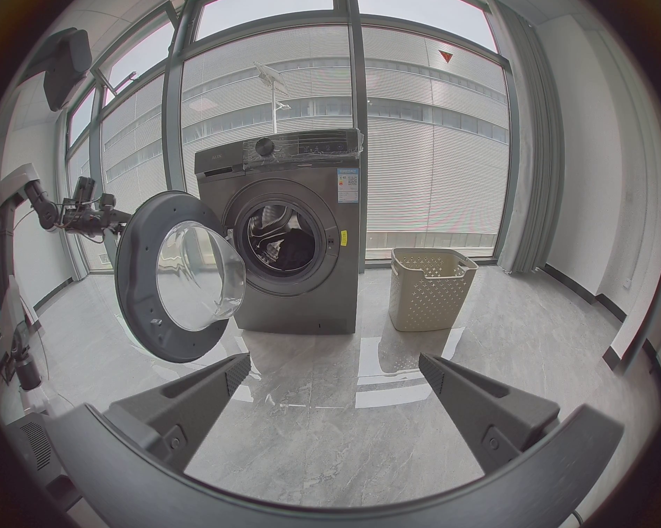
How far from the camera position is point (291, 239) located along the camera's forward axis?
709 millimetres

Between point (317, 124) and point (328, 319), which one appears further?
point (317, 124)

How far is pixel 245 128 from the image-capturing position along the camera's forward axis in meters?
1.07

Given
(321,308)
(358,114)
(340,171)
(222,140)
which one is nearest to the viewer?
(340,171)

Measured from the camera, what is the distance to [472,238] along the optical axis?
4.686 ft

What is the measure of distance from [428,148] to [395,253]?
0.91 metres

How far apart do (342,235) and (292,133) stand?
14.55 inches

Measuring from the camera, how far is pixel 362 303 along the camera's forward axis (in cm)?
106.1

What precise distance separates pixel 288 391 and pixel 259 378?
0.14 m

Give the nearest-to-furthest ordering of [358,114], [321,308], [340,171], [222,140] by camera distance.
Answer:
[340,171], [321,308], [358,114], [222,140]

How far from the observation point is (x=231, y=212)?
59.6 cm

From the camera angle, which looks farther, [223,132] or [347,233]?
[223,132]

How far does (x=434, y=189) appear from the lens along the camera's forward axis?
1239 mm

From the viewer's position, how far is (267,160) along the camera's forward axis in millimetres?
507

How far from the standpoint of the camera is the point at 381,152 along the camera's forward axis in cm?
111.7

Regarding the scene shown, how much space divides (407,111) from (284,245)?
125.7 centimetres

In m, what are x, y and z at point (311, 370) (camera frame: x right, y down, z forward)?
(-0.077, 0.428, 0.660)

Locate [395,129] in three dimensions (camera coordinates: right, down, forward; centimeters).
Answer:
(44.8, -93.7, 103.9)

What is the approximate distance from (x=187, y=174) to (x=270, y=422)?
179.9 centimetres

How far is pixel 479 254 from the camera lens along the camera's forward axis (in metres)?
1.49

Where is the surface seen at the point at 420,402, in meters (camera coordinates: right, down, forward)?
(0.316, 0.488, 0.499)

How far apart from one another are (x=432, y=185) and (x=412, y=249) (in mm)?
726
